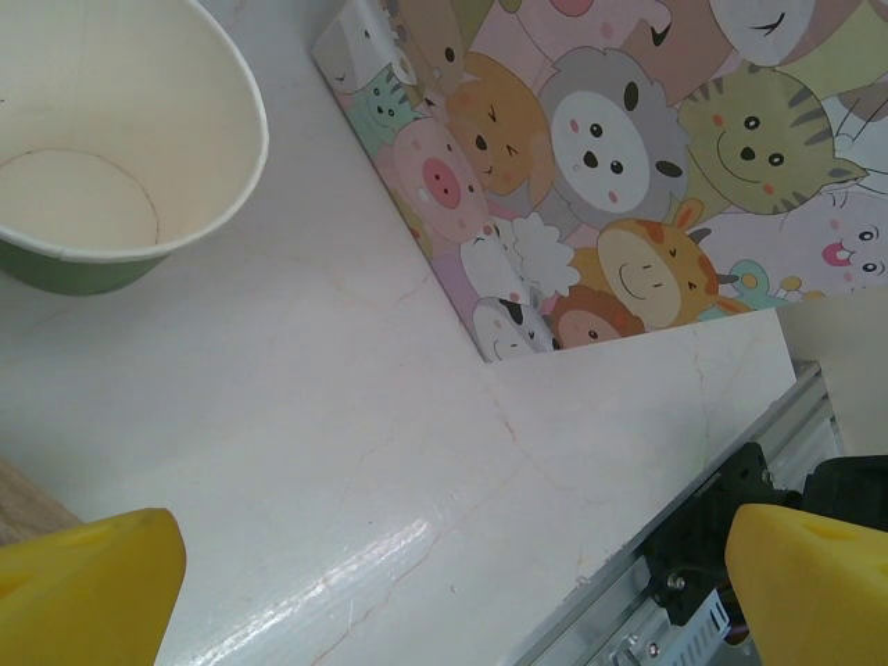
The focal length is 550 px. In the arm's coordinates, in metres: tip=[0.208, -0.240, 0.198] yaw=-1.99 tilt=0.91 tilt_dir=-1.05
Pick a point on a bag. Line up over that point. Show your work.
Bag: at (625, 182)
Where the gripper would land: (198, 495)
Offset right in the picture ~ 0.118 m
Offset up in the picture ~ 0.123 m
Picture right, in the arm's axes = (cos(yaw), sin(yaw)) = (cos(-1.99), sin(-1.99)) = (-0.407, -0.913)
Picture up, in the arm's axes = (-sin(yaw), cos(yaw)) = (0.913, -0.407)
Move = offset right * picture right + offset up * picture up = 0.118 * (-0.407, -0.913) + 0.123 * (0.913, -0.407) = (0.064, -0.158) m
Target = tip + move = (0.208, -0.240) + (0.064, -0.158) = (0.272, -0.398) m
Distance to move = sqrt(0.064**2 + (-0.158)**2) = 0.170 m
Lined up before moving (within 0.02 m)? 0.170 >= 0.02, so no
